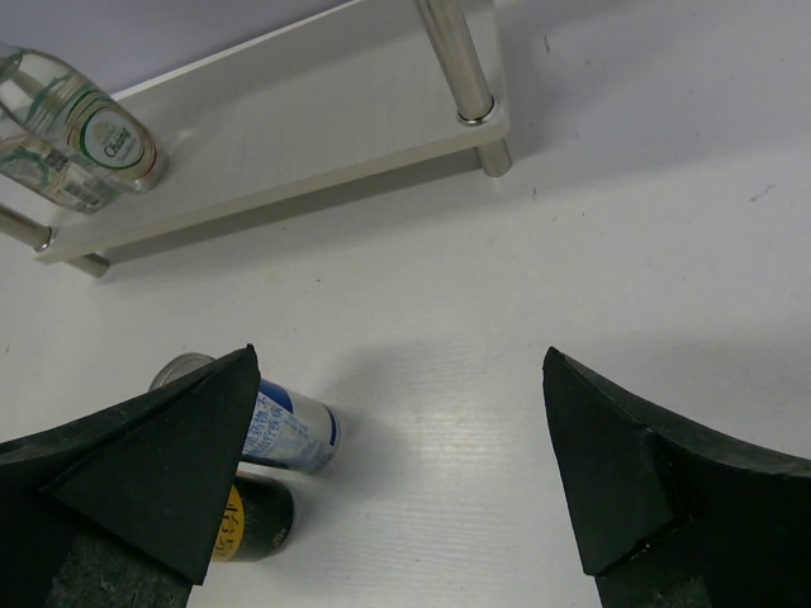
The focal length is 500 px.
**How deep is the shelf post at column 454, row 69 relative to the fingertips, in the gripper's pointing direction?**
235 mm

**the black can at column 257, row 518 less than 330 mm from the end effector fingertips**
Yep

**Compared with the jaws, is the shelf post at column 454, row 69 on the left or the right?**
Right

